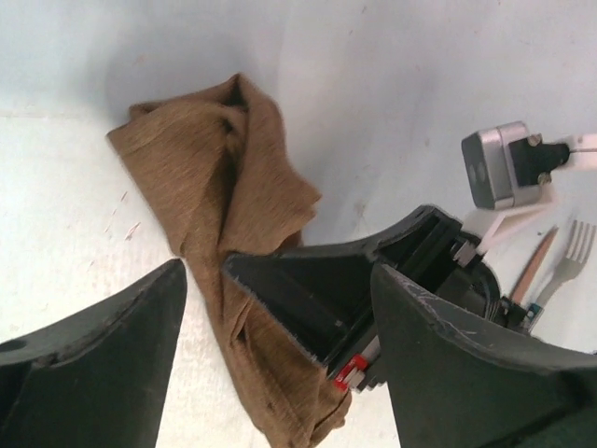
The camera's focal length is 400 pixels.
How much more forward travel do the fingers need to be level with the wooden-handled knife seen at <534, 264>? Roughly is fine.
15 centimetres
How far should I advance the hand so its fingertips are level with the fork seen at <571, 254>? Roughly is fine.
17 centimetres
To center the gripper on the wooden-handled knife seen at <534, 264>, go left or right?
right
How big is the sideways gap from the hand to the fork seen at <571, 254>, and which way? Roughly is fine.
right: 32 centimetres
